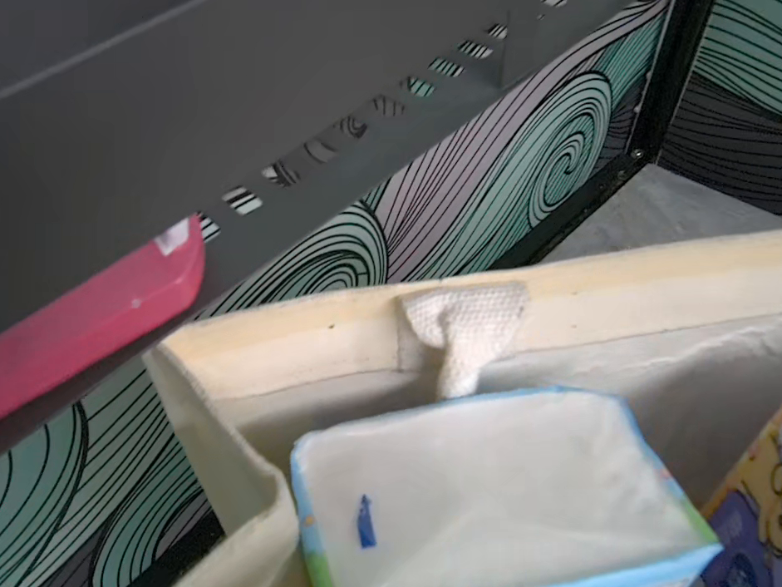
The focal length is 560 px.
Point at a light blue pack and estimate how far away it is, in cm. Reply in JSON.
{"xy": [540, 438], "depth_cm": 16.0}
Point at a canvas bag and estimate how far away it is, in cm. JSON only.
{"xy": [690, 328], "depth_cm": 18.7}
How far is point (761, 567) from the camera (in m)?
0.175
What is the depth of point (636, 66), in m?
0.596
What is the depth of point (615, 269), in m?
0.174
